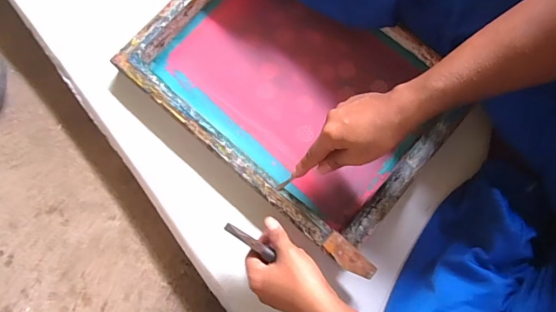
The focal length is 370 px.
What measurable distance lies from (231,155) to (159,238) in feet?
0.695

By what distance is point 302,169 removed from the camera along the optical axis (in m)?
0.497

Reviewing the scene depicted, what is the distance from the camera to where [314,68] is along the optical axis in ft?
1.955

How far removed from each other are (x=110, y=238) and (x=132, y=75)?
0.889 feet

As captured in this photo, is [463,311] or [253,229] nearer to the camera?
[463,311]

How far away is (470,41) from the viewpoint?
388mm

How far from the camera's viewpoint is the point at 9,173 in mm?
645

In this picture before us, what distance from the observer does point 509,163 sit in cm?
50.0

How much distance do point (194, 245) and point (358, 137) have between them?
0.974 ft

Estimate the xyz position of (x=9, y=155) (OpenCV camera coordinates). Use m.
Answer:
(-0.454, -0.002, 0.649)

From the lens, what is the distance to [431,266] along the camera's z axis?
1.611 ft

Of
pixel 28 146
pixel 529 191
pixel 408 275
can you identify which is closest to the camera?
pixel 529 191

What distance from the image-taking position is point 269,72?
592mm

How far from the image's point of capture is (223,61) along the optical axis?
0.598 meters

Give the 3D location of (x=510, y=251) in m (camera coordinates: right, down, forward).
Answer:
(0.286, 0.117, 0.445)

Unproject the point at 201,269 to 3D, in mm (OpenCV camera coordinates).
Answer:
(-110, 166, 552)

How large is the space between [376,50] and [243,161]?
0.933 feet

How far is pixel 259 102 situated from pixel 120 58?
21.8 centimetres

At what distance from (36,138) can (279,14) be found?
465 millimetres

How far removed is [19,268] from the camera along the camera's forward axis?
2.040ft

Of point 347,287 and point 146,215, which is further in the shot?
point 146,215

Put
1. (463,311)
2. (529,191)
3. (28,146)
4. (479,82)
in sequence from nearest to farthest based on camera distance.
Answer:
(479,82), (463,311), (529,191), (28,146)

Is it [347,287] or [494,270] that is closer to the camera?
[494,270]
